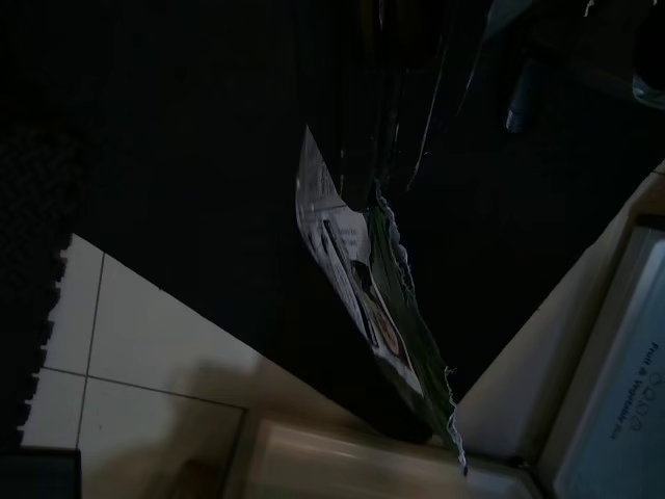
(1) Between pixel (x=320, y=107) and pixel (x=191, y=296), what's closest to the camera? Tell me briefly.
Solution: Looks like pixel (x=320, y=107).
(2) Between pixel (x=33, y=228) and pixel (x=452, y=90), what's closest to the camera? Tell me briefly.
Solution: Looks like pixel (x=452, y=90).
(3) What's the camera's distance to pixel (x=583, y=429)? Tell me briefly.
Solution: Somewhere near 28.1 in.
